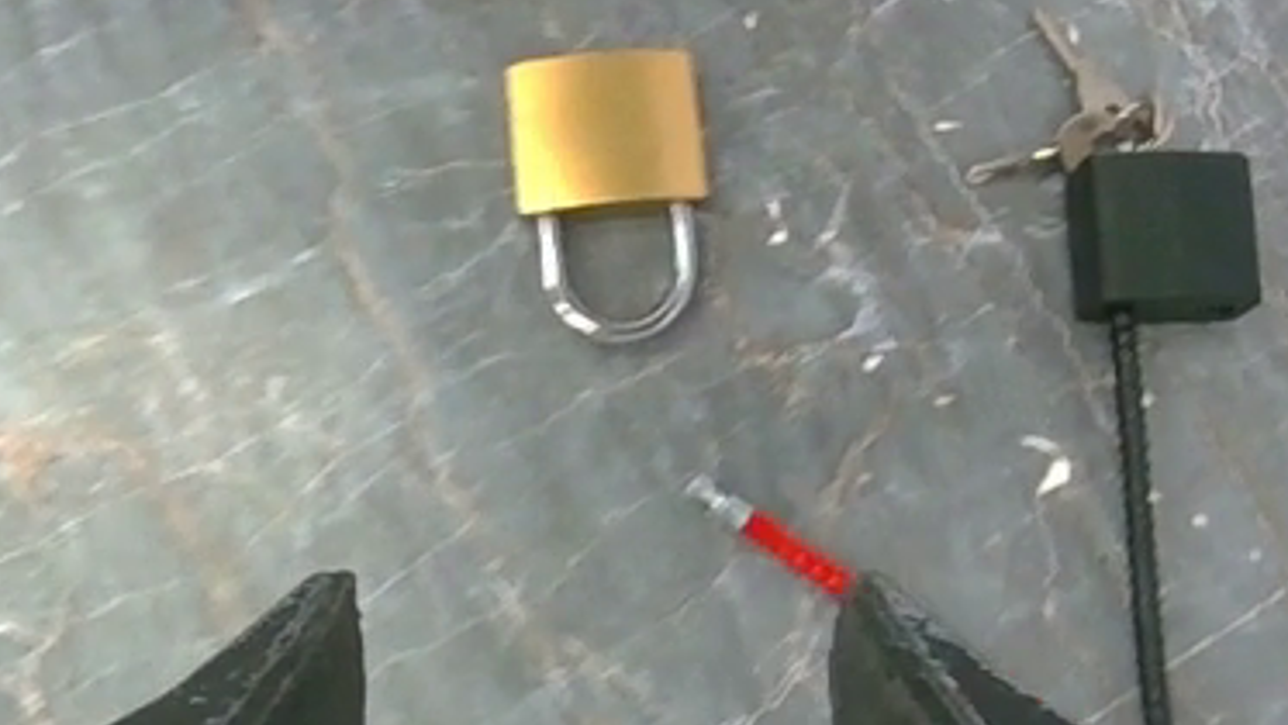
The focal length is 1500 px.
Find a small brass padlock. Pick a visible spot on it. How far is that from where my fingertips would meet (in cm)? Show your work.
Where the fingertips would meet: at (598, 601), depth ≈ 15.0 cm
Small brass padlock: at (606, 108), depth ≈ 28.9 cm
Forward = object depth − fingertip depth = 28.9 − 15.0 = 13.9 cm
Right of the fingertips ≈ 0.0 cm
Down from the fingertips ≈ -7.9 cm
Straight-line distance = √(forward² + right² + down²) = √(13.9² + 0.0² + (-7.9)²) = 16.0 cm
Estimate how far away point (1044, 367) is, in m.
0.30
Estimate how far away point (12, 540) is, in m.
0.28
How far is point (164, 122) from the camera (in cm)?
29.5
